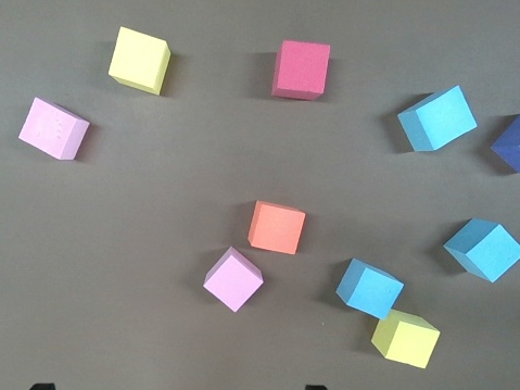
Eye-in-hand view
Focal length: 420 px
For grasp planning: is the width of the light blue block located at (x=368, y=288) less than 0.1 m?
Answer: yes
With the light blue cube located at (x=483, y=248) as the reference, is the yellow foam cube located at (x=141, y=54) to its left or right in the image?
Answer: left
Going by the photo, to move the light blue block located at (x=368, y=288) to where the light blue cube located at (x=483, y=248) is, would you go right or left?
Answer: right
